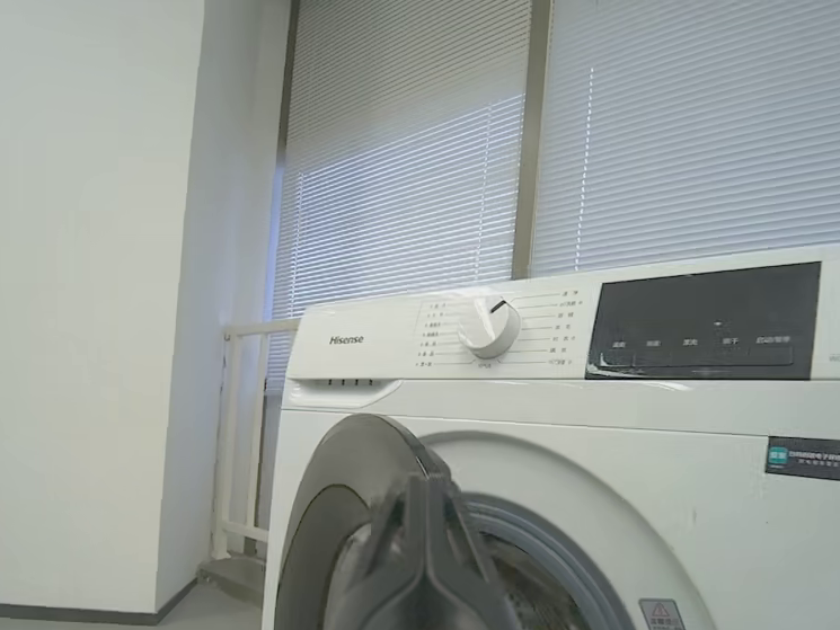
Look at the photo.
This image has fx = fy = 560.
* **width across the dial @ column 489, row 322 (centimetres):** 5.3
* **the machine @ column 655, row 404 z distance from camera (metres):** 0.397
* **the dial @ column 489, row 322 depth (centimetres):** 48.8
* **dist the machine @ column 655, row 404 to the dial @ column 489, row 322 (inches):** 6.1
